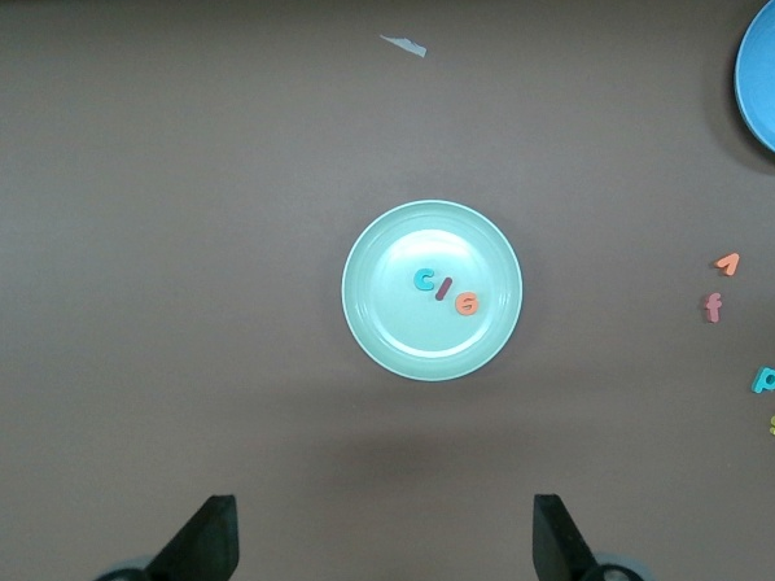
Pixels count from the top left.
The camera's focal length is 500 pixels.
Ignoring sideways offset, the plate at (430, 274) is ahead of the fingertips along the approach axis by 16.0 in.
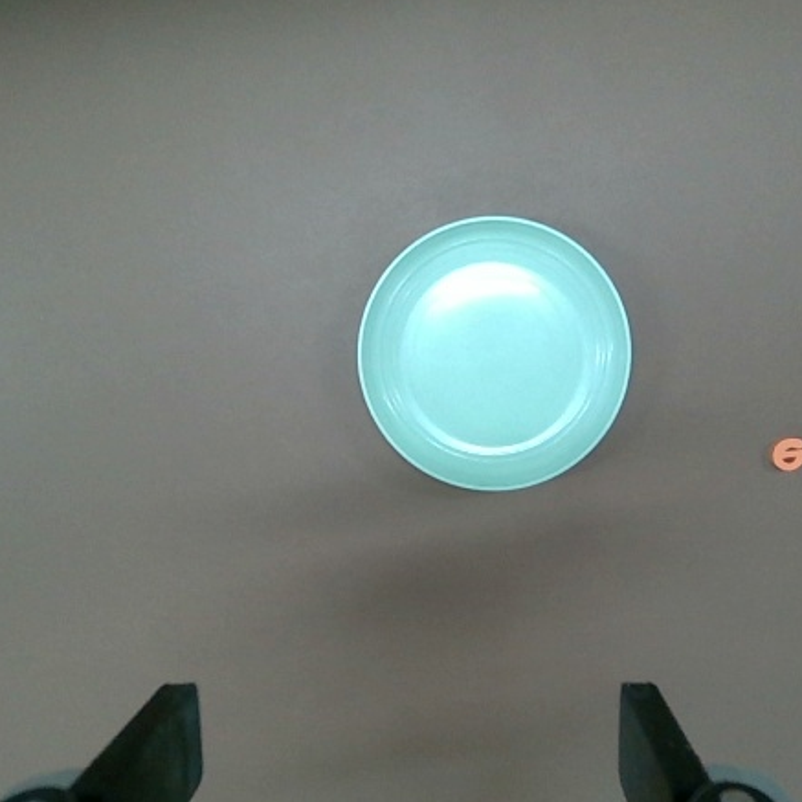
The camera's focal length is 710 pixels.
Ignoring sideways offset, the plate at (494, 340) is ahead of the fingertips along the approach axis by 14.7 in.
